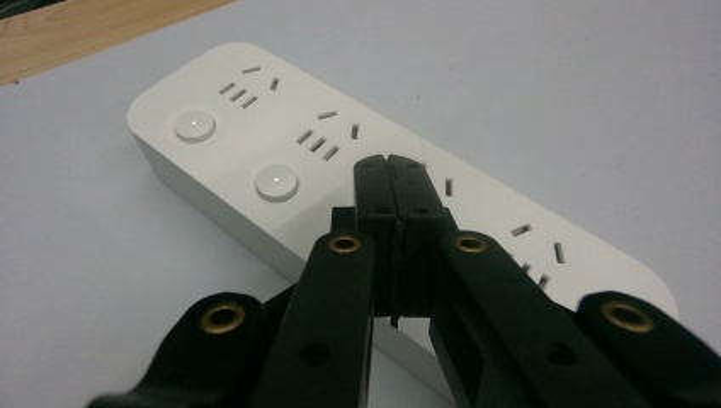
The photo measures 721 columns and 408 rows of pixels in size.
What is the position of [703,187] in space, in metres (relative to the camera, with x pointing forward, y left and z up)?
(0.182, -0.170, 0.008)

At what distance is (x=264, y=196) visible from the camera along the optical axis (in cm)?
12.6

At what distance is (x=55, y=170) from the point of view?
0.17m

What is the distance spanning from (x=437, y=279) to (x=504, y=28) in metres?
0.23

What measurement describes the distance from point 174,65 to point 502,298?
215 millimetres

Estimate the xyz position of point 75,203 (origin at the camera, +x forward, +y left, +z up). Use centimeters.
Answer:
(15.8, 12.3, 0.0)

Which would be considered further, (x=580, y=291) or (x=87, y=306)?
(x=87, y=306)

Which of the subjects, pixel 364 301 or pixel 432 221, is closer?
pixel 364 301

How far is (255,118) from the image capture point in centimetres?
14.5

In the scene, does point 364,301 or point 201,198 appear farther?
point 201,198

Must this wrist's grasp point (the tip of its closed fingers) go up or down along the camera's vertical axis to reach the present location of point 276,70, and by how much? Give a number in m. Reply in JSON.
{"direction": "up", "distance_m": 0.060}

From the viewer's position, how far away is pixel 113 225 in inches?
6.04

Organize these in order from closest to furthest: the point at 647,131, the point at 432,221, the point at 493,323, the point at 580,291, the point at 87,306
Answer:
1. the point at 493,323
2. the point at 432,221
3. the point at 580,291
4. the point at 87,306
5. the point at 647,131

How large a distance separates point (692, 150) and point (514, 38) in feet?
0.39

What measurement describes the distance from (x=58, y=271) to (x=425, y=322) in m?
0.14

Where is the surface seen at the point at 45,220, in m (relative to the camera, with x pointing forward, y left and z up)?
(0.153, 0.132, -0.007)

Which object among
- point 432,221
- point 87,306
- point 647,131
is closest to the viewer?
point 432,221

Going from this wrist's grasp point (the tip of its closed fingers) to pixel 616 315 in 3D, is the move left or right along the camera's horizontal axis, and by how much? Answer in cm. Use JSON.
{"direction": "right", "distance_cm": 3.3}

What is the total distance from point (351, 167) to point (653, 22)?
10.59 inches

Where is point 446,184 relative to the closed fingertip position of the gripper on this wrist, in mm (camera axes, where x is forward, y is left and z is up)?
(25, -22, 9)

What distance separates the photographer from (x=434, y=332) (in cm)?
8.3

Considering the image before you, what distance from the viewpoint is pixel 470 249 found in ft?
0.25

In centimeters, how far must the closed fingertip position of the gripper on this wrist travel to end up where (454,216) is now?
2.7

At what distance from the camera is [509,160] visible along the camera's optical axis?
0.607 feet

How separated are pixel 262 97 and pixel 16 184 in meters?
0.12

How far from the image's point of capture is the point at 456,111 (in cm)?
20.1

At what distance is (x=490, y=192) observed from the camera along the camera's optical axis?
0.435 feet
